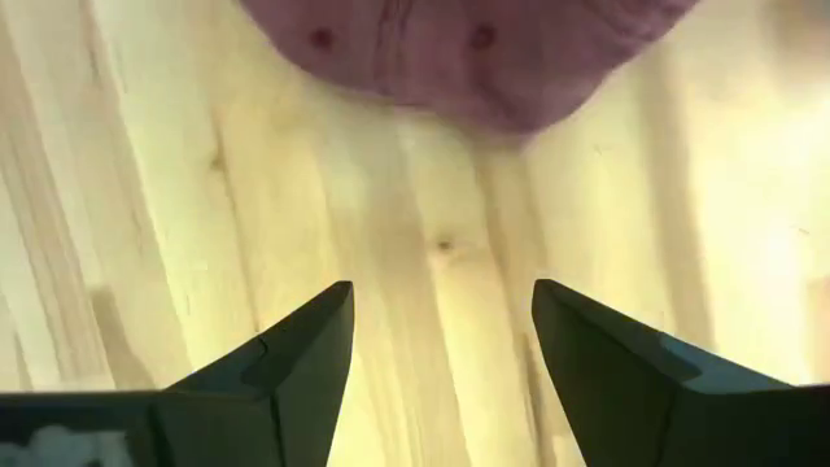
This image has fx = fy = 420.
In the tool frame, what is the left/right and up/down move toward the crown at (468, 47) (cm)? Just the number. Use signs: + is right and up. 1.5, 6.8
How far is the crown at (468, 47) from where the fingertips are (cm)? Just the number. 13.7
